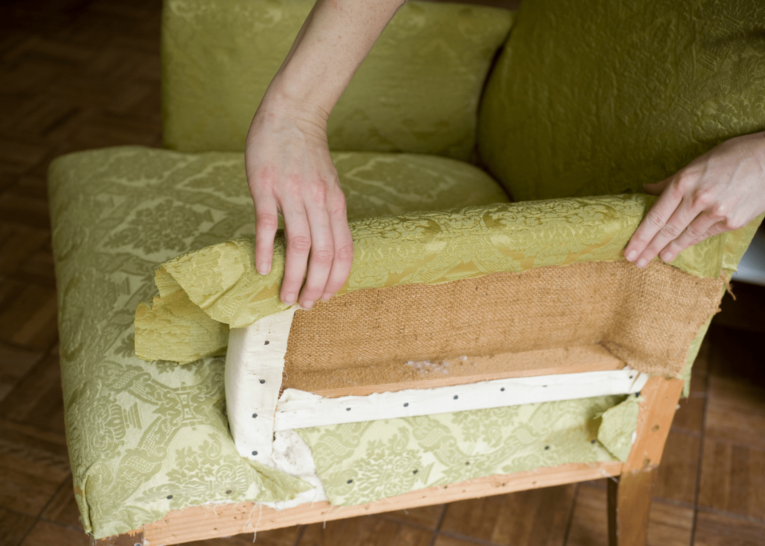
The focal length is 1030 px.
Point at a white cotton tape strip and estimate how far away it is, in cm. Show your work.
Location: (450, 398)
Endpoints: (278, 413), (646, 379)
Size in the image = sqrt((646 - 278)**2 + (413 - 379)**2) = 370 px
Physical size ~ 33.3 cm
Distance = focal length * physical size / size in the image = 1030 * 33.3 / 370 = 92.7 cm
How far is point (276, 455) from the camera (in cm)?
91.3
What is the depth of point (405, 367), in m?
0.91
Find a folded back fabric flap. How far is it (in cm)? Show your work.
Location: (392, 263)
Endpoints: (135, 313), (755, 226)
Size in the image = sqrt((755 - 135)**2 + (313 - 226)**2) = 626 px
Physical size ~ 50.4 cm
Distance = focal length * physical size / size in the image = 1030 * 50.4 / 626 = 82.9 cm
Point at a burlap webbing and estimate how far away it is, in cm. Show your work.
Location: (501, 322)
Endpoints: (290, 343), (718, 300)
Size in the image = sqrt((718 - 290)**2 + (343 - 300)**2) = 430 px
Physical size ~ 37.4 cm
Distance = focal length * physical size / size in the image = 1030 * 37.4 / 430 = 89.6 cm
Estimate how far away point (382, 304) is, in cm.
85.9
